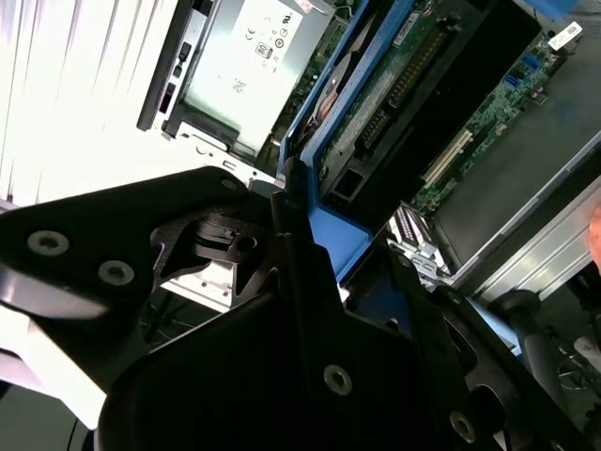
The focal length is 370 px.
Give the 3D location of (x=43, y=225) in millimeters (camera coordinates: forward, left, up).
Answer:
(69, 48, 0)

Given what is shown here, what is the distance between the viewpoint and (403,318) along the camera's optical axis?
100mm

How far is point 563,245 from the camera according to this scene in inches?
21.75

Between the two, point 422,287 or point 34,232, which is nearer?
point 34,232

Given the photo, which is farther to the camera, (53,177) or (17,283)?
(53,177)

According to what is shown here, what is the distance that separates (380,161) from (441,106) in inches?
1.03

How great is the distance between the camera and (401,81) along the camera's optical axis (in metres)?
0.122

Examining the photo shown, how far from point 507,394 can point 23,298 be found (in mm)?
109

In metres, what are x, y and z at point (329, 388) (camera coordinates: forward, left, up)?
(0.064, -0.005, -0.028)

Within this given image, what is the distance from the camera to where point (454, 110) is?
11.9 cm

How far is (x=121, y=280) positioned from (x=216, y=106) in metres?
0.268

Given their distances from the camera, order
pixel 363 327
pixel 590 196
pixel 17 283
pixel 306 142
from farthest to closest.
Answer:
pixel 590 196, pixel 306 142, pixel 363 327, pixel 17 283

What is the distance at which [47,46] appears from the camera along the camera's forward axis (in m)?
0.441

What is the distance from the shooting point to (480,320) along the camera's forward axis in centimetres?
11.5

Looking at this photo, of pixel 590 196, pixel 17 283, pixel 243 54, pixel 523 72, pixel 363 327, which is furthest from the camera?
pixel 590 196

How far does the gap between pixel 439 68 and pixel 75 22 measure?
0.472 meters

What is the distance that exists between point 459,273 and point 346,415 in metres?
0.351

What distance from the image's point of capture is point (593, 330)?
795 millimetres

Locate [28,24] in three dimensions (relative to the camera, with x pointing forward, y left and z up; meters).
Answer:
(0.430, 0.316, 0.232)

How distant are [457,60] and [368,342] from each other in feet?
0.287

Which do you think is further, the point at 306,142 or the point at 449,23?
the point at 306,142

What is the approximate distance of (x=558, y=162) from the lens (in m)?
0.333

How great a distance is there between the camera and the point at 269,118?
0.315 m
